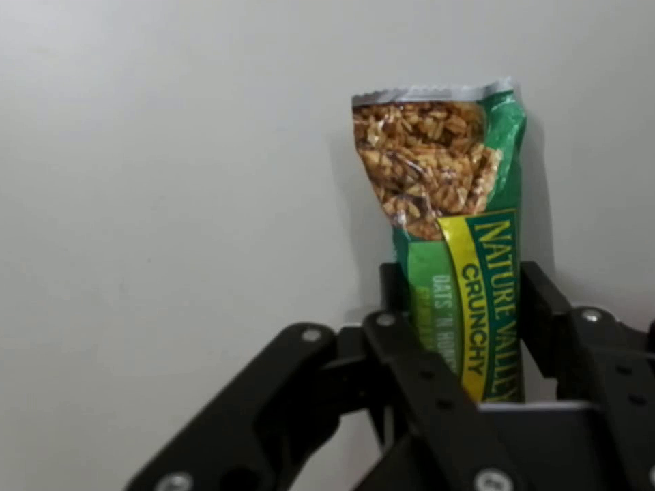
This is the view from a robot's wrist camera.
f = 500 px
Which one is farther, camera-wise: the surface at (220,179) or the surface at (563,133)? The surface at (220,179).
Roughly how far is the surface at (612,23) from the surface at (220,179) in the actual scene? (Unit: centimetres) About 13.7 cm.
What's the camera depth reading for the surface at (158,231)? (Unit: centimetres) About 18.8 cm.
Estimate the real-world distance between the surface at (158,231) and the surface at (131,144). (Unit: centimetres) About 3.2 cm.
distance from camera to the surface at (612,23)? (Unit: centimetres) About 14.6 cm.
Report the depth value at the surface at (68,84). (Unit: centimetres) About 17.9 cm.
